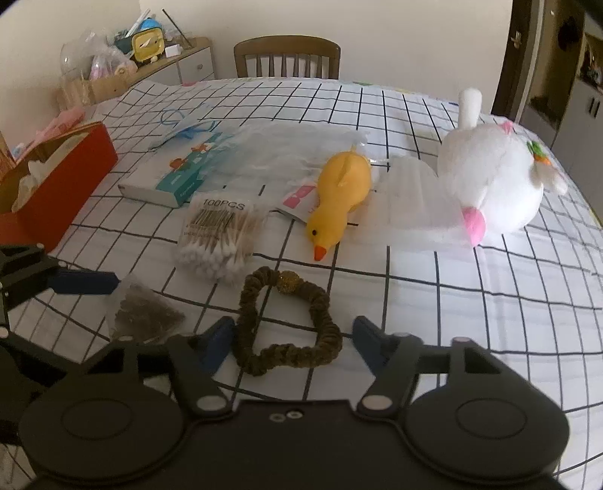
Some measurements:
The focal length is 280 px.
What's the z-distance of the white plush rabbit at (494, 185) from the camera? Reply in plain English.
I'd estimate 170 millimetres.
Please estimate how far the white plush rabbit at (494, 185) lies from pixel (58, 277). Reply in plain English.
Roughly 311 millimetres in a straight line.
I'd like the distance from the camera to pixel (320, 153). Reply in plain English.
282 millimetres.
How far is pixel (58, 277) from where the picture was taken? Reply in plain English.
130 millimetres or so.
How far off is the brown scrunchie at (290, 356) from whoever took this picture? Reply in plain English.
I'd estimate 134 millimetres.
